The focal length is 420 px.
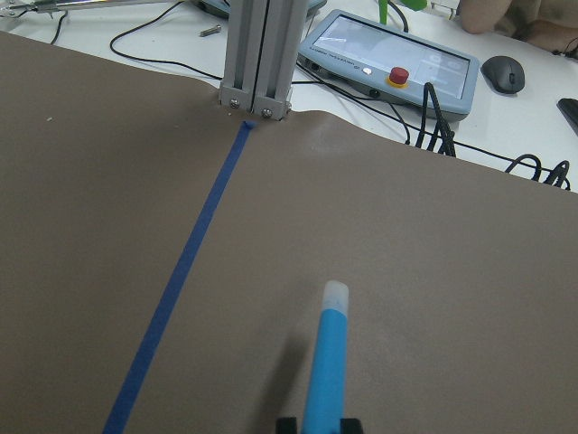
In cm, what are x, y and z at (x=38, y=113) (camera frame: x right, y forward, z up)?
(-22.2, 37.0, 9.3)

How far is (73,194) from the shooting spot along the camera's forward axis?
1.047ft

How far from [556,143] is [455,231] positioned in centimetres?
47.3

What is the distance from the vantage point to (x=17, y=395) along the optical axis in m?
0.225

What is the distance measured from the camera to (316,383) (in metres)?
0.185

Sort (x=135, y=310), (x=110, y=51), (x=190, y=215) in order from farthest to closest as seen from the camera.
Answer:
(x=110, y=51) > (x=190, y=215) > (x=135, y=310)

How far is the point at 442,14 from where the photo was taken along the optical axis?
0.990 metres

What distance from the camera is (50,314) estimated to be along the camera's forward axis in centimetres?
25.7

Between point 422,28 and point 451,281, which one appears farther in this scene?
point 422,28

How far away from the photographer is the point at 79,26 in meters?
0.665

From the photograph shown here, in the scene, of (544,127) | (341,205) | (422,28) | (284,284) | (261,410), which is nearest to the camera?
(261,410)

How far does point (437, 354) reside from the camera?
290 millimetres

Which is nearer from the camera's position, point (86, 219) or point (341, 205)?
point (86, 219)

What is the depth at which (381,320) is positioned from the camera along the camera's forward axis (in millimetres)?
299

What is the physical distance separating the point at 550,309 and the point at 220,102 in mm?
346

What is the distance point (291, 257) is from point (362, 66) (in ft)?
1.567

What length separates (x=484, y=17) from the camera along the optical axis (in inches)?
35.99

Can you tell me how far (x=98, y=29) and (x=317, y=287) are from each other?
60.3 cm

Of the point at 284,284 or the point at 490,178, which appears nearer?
the point at 284,284

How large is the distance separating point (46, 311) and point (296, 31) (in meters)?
0.282

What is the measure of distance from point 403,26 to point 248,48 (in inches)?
25.08

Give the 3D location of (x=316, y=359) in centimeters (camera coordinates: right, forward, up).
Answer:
(1.3, 20.3, -6.8)

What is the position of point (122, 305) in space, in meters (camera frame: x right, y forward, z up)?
(-0.107, 0.269, -0.055)
